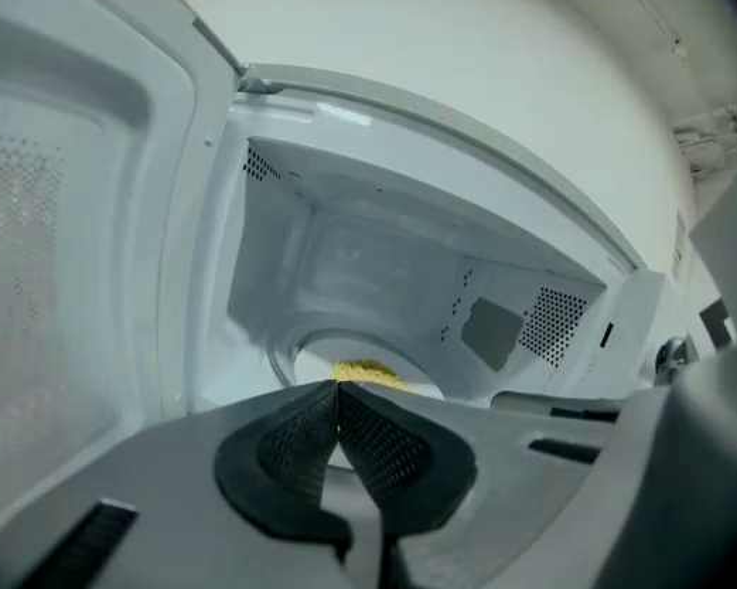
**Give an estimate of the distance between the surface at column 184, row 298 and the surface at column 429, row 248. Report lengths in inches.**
14.1 inches

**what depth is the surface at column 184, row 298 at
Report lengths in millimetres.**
91 millimetres

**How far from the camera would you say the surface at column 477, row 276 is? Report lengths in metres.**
0.335 metres

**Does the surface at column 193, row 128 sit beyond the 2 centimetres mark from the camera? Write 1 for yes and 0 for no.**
1

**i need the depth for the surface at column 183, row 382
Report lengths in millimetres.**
105 millimetres

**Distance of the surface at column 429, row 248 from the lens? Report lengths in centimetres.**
37.2 centimetres

